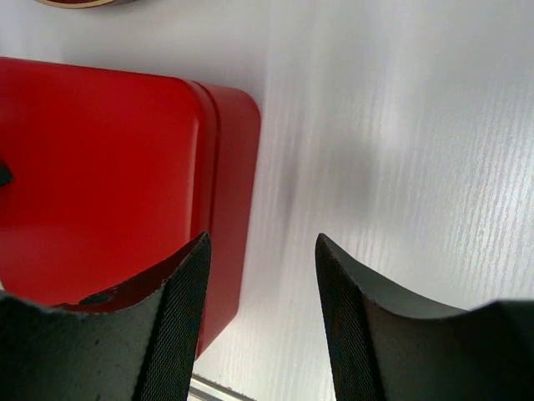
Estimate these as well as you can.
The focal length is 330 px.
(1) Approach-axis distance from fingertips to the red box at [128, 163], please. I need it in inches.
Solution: 1.7 in.
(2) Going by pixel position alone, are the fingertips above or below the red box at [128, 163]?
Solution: Below.
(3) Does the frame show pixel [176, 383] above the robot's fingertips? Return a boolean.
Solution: False.
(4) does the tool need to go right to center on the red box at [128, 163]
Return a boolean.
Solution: False
